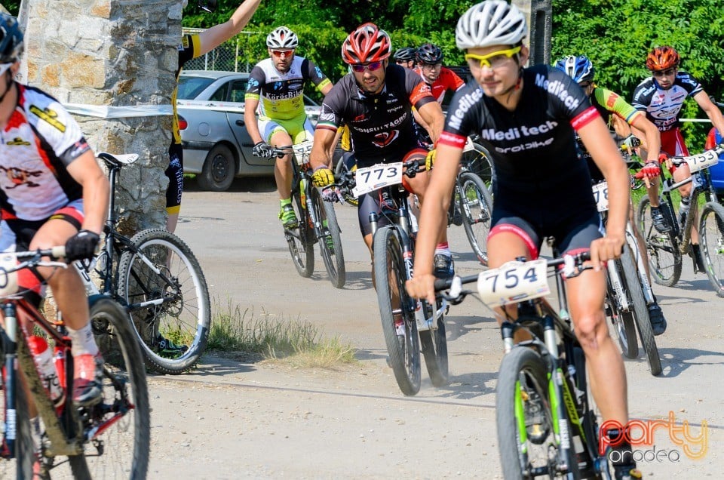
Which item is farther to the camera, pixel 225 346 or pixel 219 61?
pixel 219 61

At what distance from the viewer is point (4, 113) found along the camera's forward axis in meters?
8.38

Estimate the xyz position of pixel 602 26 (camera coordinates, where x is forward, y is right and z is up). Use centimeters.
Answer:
(3935, 432, 383)

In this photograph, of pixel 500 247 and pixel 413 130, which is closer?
pixel 500 247

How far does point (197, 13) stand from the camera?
142 feet

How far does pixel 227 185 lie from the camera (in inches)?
1319

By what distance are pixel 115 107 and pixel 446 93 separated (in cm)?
1902

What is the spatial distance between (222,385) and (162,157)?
1.99 meters

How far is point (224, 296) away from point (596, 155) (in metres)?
9.73

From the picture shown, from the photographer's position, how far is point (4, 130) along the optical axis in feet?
27.7

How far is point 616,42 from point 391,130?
23.9 metres

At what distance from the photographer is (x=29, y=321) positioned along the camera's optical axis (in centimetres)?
838

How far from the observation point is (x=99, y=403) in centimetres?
880

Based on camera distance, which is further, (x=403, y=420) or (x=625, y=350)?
(x=625, y=350)

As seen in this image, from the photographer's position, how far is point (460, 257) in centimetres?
2353

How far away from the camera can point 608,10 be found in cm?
3963

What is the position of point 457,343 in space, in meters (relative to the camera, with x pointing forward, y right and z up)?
(16.02, 0.70, -0.75)

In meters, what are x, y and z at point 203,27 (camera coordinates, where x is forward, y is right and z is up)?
(43.04, -3.12, 4.18)

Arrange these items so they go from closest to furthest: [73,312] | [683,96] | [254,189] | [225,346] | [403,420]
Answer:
[73,312], [403,420], [225,346], [683,96], [254,189]

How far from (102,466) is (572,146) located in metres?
2.45

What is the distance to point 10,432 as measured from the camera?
7.52 m

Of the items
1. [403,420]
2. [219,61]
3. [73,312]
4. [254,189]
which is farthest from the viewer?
[219,61]

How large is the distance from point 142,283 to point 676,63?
7.91 m
